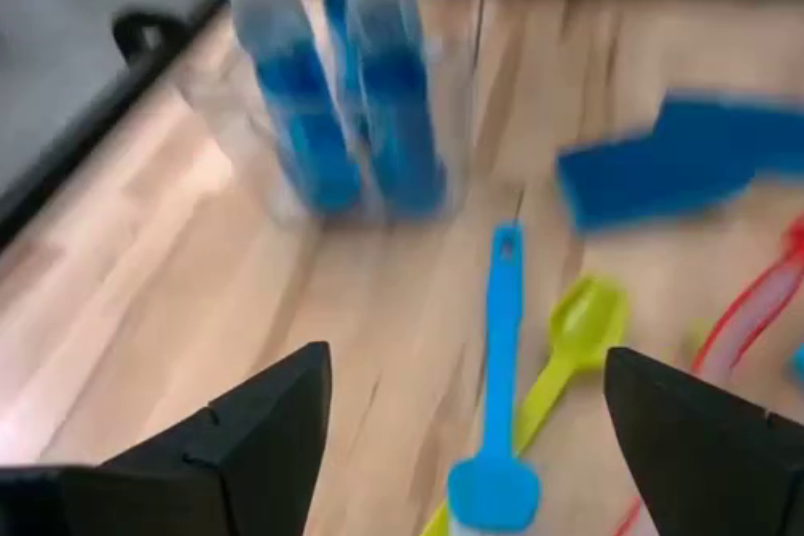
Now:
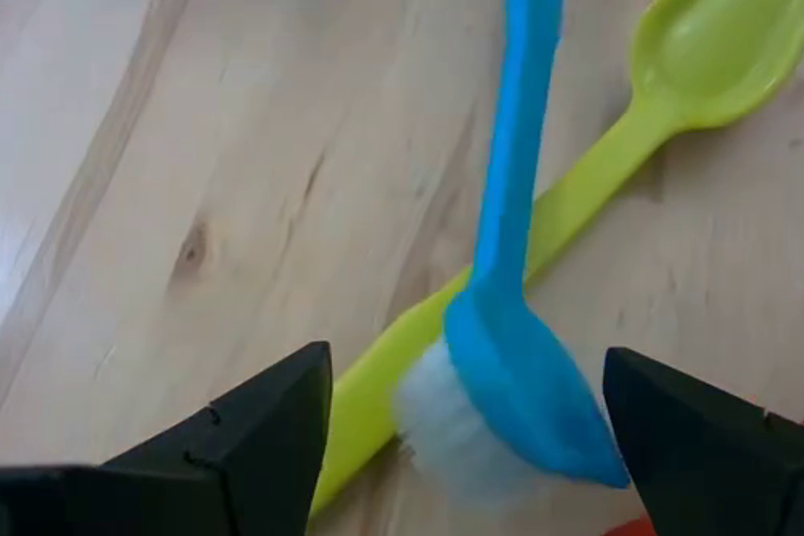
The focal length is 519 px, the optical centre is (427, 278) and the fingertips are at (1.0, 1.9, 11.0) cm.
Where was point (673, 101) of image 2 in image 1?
[570, 358]
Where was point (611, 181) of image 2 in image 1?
[549, 400]
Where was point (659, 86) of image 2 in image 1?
[563, 351]
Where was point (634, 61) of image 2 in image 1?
[550, 334]
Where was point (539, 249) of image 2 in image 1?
[521, 438]
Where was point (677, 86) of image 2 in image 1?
[571, 350]
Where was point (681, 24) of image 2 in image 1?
[569, 318]
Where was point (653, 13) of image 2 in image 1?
[556, 312]
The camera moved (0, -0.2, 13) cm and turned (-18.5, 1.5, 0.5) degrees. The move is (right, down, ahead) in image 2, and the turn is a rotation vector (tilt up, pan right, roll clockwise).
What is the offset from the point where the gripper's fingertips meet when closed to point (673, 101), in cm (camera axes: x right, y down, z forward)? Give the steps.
Match in image 1: (570, 358)
Lens distortion: small
With the camera's turn undone = (570, 358) rotated by (18.5, -1.5, -0.5) degrees = (556, 188)
Shift in x = 556 - 673 = -117 px
Pixels from centre = 556 - 427 = 129 px
Depth = (focal length * move right - pixels from centre * move ahead) / shift = (519 * 0 - 129 * 13) / (-117) = (0 - 1677) / (-117) = -1677 / (-117) = 14.3 cm
Right of the camera = (x - centre x) * depth / focal length = (673 - 427) * 14.3 / 519 = 6.8 cm
Down from the camera = (y - centre y) * depth / focal length = (101 - 278) * 14.3 / 519 = -4.9 cm
Offset = (right, down, depth) - fingertips = (6.8, -4.9, 14.3) - (1.0, 1.9, 11.0) = (5.8, -6.8, 3.3) cm
Would closing now pinch that exact spot? no
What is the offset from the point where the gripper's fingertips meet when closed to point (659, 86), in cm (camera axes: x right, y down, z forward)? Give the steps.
Match in image 1: (563, 351)
Lens distortion: small
With the camera's turn undone = (563, 351) rotated by (18.5, -1.5, -0.5) degrees = (549, 181)
Shift in x = 549 - 659 = -110 px
Pixels from centre = 549 - 427 = 122 px
Depth = (focal length * move right - pixels from centre * move ahead) / shift = (519 * 0 - 122 * 13) / (-110) = (0 - 1586) / (-110) = -1586 / (-110) = 14.4 cm
Right of the camera = (x - centre x) * depth / focal length = (659 - 427) * 14.4 / 519 = 6.4 cm
Down from the camera = (y - centre y) * depth / focal length = (86 - 278) * 14.4 / 519 = -5.3 cm
Offset = (right, down, depth) - fingertips = (6.4, -5.3, 14.4) - (1.0, 1.9, 11.0) = (5.4, -7.2, 3.4) cm
Would closing now pinch that exact spot? no
